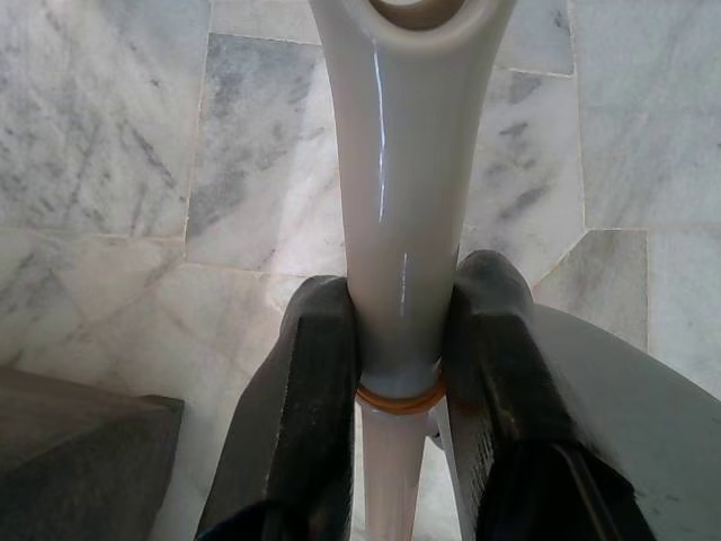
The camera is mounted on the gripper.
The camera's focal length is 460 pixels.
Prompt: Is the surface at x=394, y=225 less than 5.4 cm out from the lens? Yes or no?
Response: No.

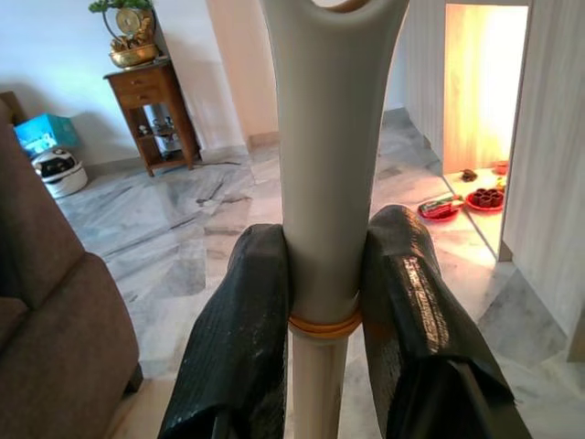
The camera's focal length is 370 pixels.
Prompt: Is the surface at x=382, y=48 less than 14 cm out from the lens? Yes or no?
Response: Yes.

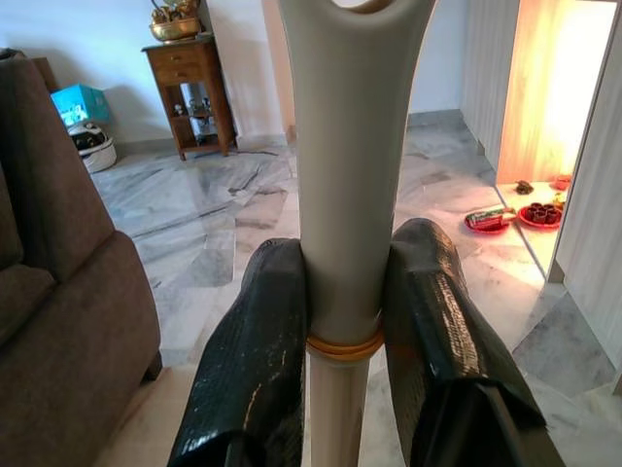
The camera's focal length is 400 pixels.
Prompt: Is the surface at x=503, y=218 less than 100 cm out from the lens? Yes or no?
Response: No.

